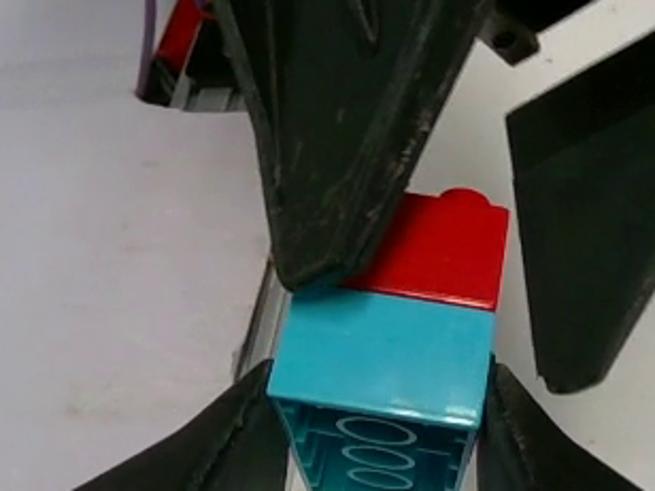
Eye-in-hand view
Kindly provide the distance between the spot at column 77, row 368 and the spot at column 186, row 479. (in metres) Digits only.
0.386
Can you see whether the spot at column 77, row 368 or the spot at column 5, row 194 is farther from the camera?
spot at column 5, row 194
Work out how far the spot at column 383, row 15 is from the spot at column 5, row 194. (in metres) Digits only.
0.478
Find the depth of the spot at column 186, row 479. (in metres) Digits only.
0.093
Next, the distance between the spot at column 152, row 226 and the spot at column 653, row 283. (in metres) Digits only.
0.370
